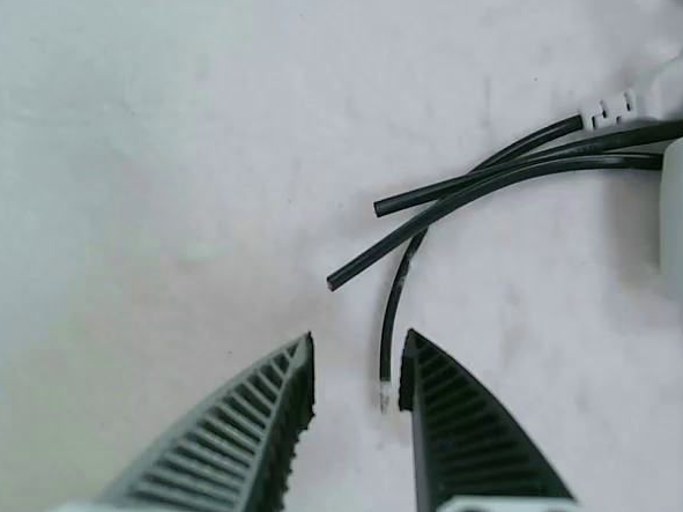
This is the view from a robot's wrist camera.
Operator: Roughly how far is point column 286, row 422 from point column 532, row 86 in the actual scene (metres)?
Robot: Straight line: 0.136 metres.
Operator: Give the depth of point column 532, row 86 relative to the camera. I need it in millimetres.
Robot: Approximately 174 millimetres.
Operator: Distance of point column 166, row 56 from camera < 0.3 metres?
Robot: Yes
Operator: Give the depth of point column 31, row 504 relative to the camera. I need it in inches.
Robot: 7.2 inches, roughly.
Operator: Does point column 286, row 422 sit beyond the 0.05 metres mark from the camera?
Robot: Yes
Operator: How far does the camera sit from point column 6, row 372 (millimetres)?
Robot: I'd say 193 millimetres.
